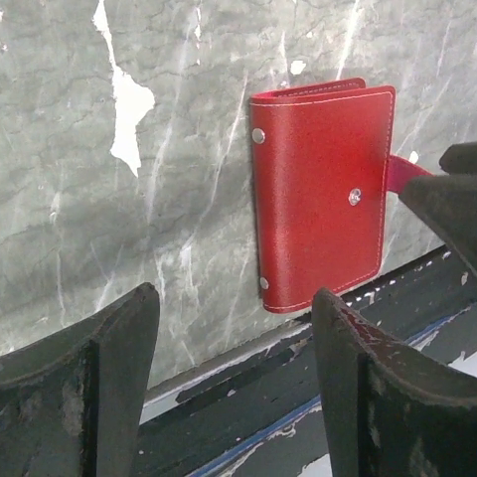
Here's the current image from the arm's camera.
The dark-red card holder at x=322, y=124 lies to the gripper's right.
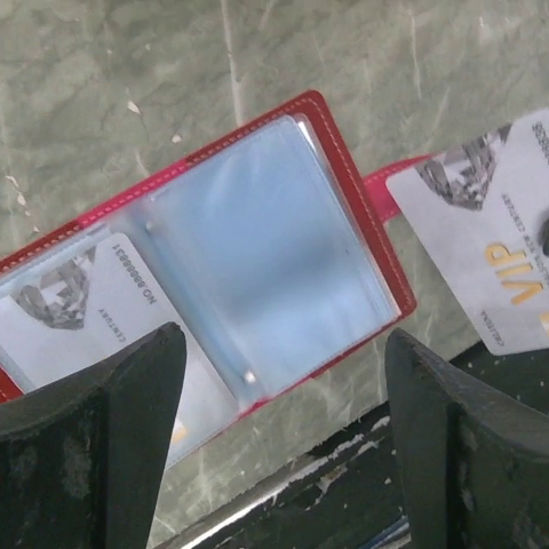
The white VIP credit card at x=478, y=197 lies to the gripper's right.
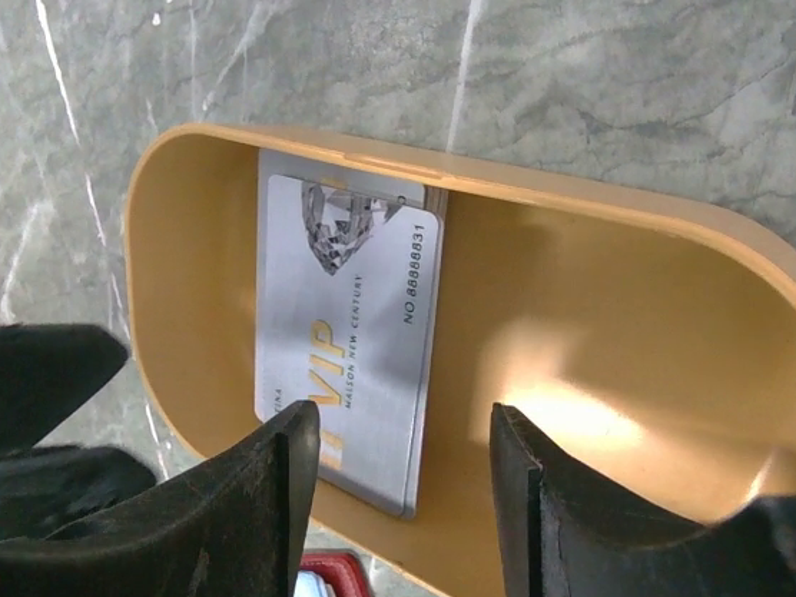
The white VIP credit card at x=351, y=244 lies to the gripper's left.
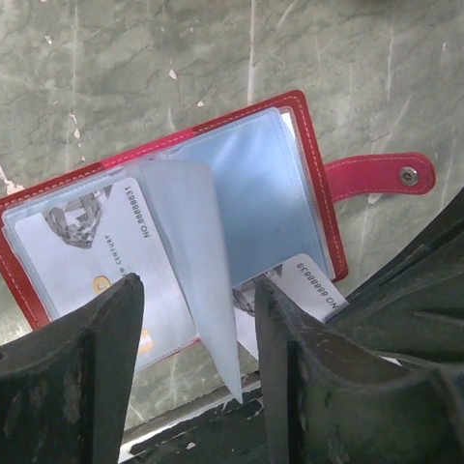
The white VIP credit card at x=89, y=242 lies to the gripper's left.
